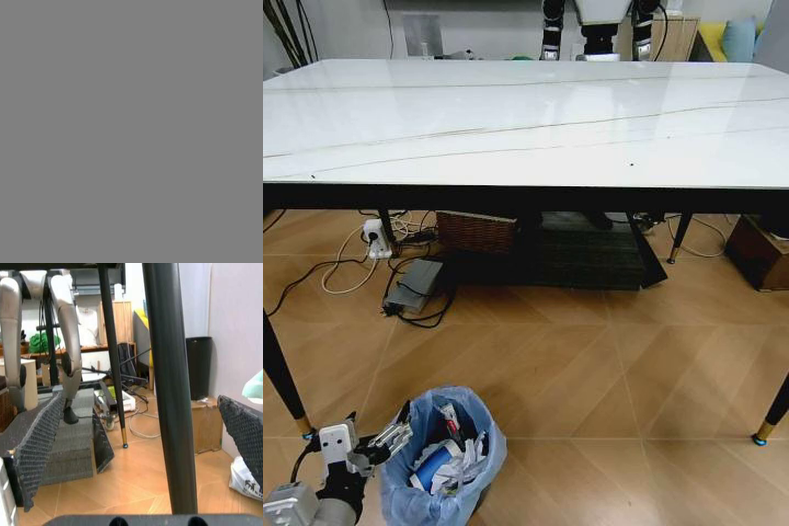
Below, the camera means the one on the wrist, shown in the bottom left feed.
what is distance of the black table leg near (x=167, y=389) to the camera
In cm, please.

24.9cm

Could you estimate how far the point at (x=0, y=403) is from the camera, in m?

0.932m

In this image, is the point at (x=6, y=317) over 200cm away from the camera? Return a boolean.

False

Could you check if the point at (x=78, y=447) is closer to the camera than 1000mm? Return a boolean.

True

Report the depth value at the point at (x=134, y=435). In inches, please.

44.3in

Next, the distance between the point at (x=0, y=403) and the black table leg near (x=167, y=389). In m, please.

1.035m

